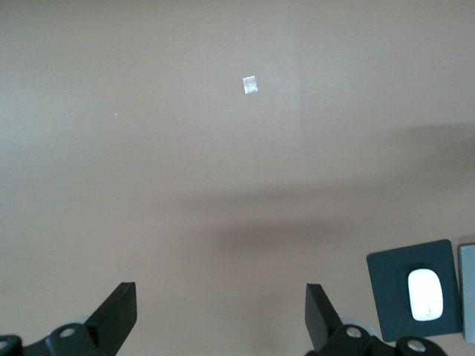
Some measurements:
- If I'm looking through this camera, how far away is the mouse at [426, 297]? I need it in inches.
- About 22.2in from the camera.
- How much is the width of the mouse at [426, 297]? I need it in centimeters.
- I'd put it at 6.2cm.
